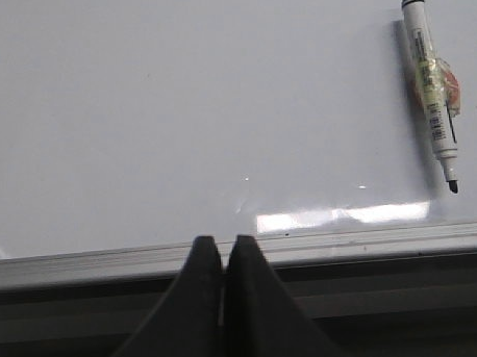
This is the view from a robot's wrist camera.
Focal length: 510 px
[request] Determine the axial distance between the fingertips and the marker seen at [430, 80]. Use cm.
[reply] Roughly 22.4 cm ahead of the tips.
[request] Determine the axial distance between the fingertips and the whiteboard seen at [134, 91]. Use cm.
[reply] Roughly 25.5 cm ahead of the tips.
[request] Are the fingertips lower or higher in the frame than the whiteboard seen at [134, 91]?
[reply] The fingertips are lower in the frame.
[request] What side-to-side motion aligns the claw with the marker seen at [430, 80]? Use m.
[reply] 0.137 m right, approximately.
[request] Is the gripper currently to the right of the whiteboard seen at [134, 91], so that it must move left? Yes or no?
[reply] Yes.
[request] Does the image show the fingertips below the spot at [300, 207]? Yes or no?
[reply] Yes.
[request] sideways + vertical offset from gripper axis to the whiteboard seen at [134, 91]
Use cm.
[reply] Move the gripper 6.0 cm left and 3.2 cm down.
